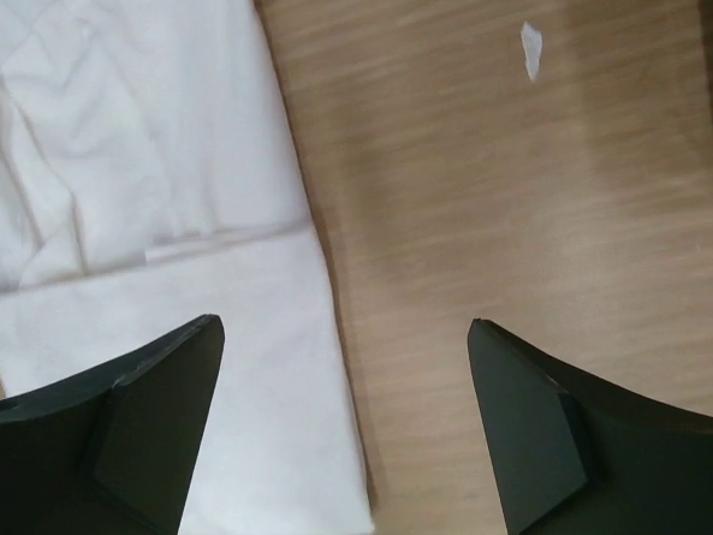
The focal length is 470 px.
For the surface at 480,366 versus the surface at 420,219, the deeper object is the surface at 420,219.
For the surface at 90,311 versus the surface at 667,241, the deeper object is the surface at 90,311.
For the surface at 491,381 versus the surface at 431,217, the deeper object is the surface at 431,217.
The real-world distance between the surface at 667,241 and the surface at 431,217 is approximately 0.13 m.
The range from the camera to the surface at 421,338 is 0.29 m.
